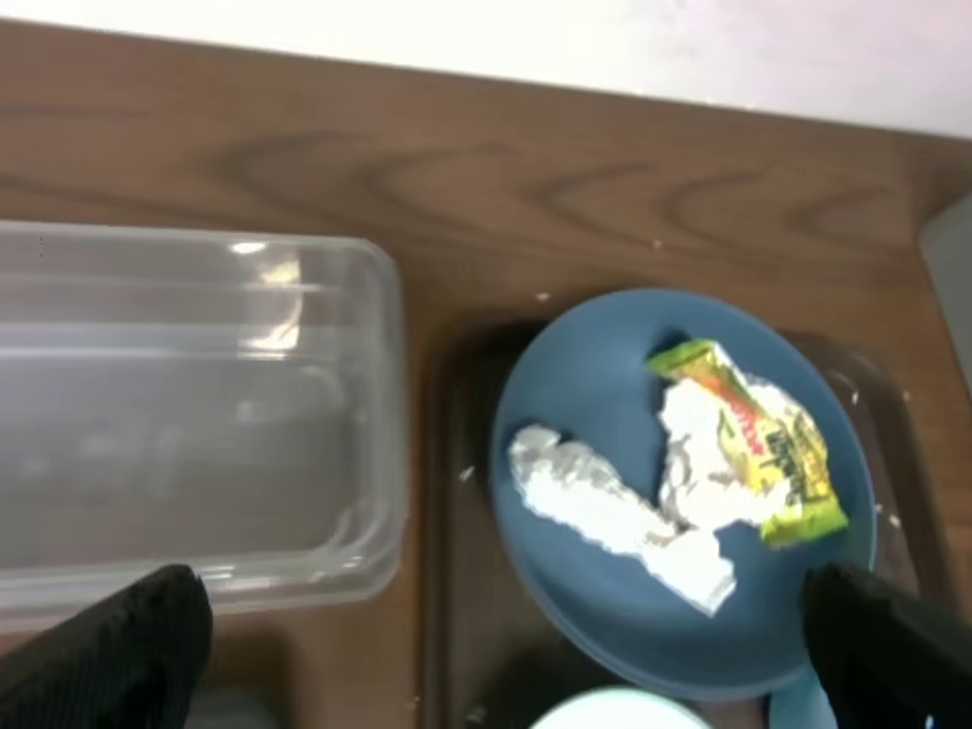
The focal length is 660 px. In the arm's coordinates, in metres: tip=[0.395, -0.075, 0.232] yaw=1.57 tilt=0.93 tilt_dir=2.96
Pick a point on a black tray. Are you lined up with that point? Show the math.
Black tray: pixel (507, 667)
Spot straight below the gripper: (374, 657)
Gap right in the image: about 0.063 m
Gap up in the image: about -0.003 m
Image right, in the arm's axes = (cos(yaw), sin(yaw)) = (cos(1.57), sin(1.57)) = (0.001, 1.000)
Image up, in the arm's axes = (-sin(yaw), cos(yaw)) = (-1.000, 0.001)
Move = gap right * image right + gap up * image up = 0.063 * (0.001, 1.000) + (-0.003) * (-1.000, 0.001) = (0.003, 0.063) m
Target = tip + move = (0.395, -0.075) + (0.003, 0.063) = (0.398, -0.012) m
Distance to move = sqrt(0.003^2 + 0.063^2) = 0.063 m
Lined up (within 0.02 m)? 0.063 >= 0.02, so no
